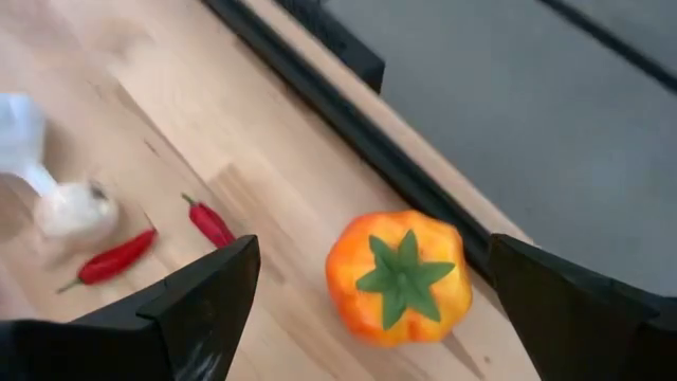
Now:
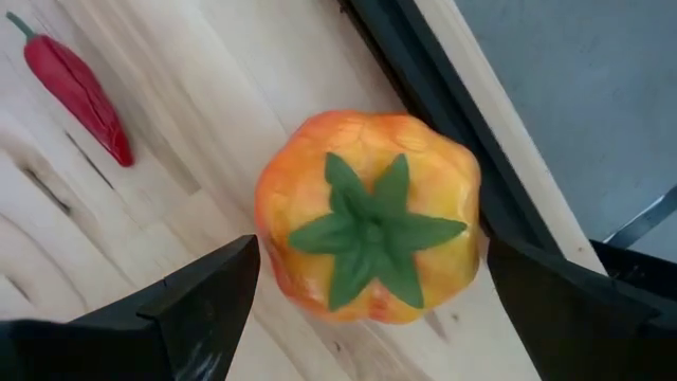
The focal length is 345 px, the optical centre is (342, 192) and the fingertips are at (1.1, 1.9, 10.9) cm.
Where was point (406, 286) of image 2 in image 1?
[428, 308]
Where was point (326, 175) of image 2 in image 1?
[370, 247]
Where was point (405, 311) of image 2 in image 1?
[431, 326]
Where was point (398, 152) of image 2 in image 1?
[408, 230]
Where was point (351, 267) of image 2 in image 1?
[393, 300]
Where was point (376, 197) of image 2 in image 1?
[400, 256]
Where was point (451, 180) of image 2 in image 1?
[442, 241]
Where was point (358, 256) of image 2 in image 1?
[396, 293]
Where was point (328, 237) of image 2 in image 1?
[377, 283]
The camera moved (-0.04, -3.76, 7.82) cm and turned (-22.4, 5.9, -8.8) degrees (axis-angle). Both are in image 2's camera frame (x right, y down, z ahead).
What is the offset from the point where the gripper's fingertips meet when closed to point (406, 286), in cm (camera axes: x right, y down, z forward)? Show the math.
Same point in image 1: (428, 308)
Lens distortion: small
With the camera's turn undone = (428, 308) rotated by (22.4, -5.9, 8.8) degrees = (380, 177)
Disparity in y = 177 - 286 = -109 px
Pixels from centre = 177 - 192 = -15 px
Depth = (focal length × move down - pixels from centre × move ahead) / disparity = (345 × (-3.76) - (-15) × 7.82) / (-109) = (-1297.2 - (-117.3)) / (-109) = -1179.9 / (-109) = 10.8 cm
Right of the camera = (x - centre x) × depth / focal length = (406 - 342) × 10.8 / 345 = 2.0 cm
Down from the camera = (y - centre y) × depth / focal length = (286 - 192) × 10.8 / 345 = 2.9 cm
Offset = (right, down, depth) - fingertips = (2.0, 2.9, 10.8) - (1.1, 1.9, 10.9) = (0.9, 1.0, -0.1) cm
If I closed now, would that point be between the fingertips? yes
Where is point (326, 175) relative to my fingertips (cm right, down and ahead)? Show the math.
Same point in image 1: (370, 247)
Lens distortion: small
With the camera's turn undone = (370, 247) rotated by (22.4, -5.9, 8.8) degrees = (336, 112)
Disparity in y = 112 - 175 = -63 px
Pixels from centre = 112 - 192 = -80 px
Depth = (focal length × move down - pixels from centre × move ahead) / disparity = (345 × (-3.76) - (-80) × 7.82) / (-63) = (-1297.2 - (-625.6)) / (-63) = -671.6 / (-63) = 10.7 cm
Right of the camera = (x - centre x) × depth / focal length = (326 - 342) × 10.7 / 345 = -0.5 cm
Down from the camera = (y - centre y) × depth / focal length = (175 - 192) × 10.7 / 345 = -0.5 cm
Offset = (right, down, depth) - fingertips = (-0.5, -0.5, 10.7) - (1.1, 1.9, 10.9) = (-1.6, -2.4, -0.2) cm
If I closed now, would that point be between the fingertips? no
